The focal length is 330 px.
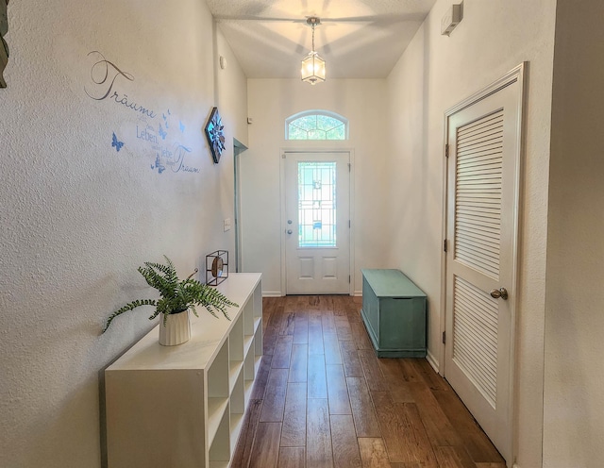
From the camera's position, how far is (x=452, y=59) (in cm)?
234

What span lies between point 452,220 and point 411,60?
188 centimetres

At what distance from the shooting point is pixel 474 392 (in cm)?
207

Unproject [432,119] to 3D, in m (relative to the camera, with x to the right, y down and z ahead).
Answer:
(1.10, -0.96, 2.75)

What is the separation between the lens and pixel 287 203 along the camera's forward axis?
15.0 feet

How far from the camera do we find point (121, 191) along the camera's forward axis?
138 cm

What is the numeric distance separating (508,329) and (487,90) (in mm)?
1316

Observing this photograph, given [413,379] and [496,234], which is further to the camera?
[413,379]

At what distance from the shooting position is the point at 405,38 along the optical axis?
3.26m

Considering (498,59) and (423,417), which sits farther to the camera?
(423,417)

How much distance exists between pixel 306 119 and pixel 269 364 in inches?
129

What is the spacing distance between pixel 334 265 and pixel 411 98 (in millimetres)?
2365

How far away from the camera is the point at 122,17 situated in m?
1.40

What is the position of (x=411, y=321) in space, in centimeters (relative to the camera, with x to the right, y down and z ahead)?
(97, 77, 289)

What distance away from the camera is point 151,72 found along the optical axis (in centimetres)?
167

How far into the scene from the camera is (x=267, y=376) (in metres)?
2.58

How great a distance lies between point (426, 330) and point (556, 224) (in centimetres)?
177

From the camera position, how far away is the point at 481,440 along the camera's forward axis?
6.19 feet

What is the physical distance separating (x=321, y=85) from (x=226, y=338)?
381 centimetres

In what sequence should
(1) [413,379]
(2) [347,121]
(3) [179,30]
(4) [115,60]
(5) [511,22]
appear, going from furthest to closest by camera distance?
(2) [347,121], (1) [413,379], (3) [179,30], (5) [511,22], (4) [115,60]

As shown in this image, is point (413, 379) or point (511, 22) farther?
point (413, 379)

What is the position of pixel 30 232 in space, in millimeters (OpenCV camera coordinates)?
(-774, -4, 933)

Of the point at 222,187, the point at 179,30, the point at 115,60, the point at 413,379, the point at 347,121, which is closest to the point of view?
the point at 115,60
